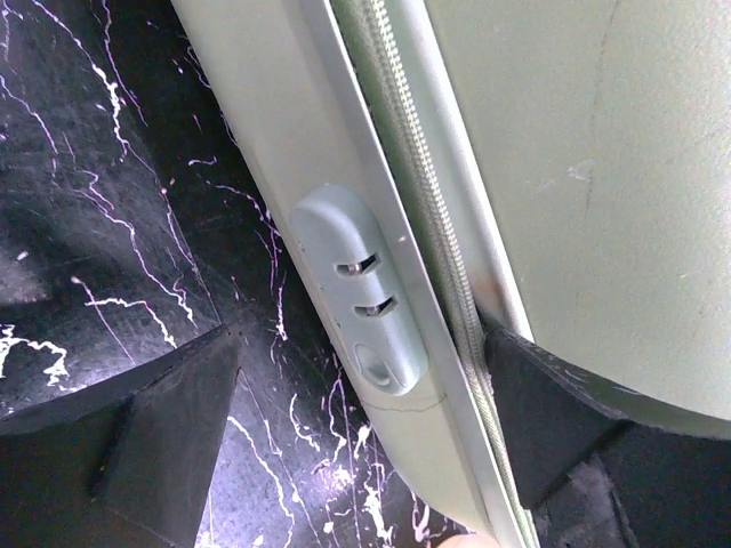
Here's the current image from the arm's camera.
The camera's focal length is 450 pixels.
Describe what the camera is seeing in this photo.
A pale greenish-grey hard case, which looks like a suitcase, lies on a dark surface with white, vein-like markings. A zip runs along its edge, and a grey oval fitting with two slots is set into its side. Two dark gripper fingers reach in from the lower left and lower right.
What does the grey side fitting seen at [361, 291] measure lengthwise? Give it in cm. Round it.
Somewhere around 8 cm.
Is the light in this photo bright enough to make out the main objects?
Yes, the scene is well lit and the main objects are easy to make out.
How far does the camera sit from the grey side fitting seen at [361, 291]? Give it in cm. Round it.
Somewhere near 14 cm.
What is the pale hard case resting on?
It is resting on a dark surface with white, marble-like veins.
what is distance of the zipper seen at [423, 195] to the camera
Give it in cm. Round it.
It's 12 cm away.
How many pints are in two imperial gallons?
16 pints
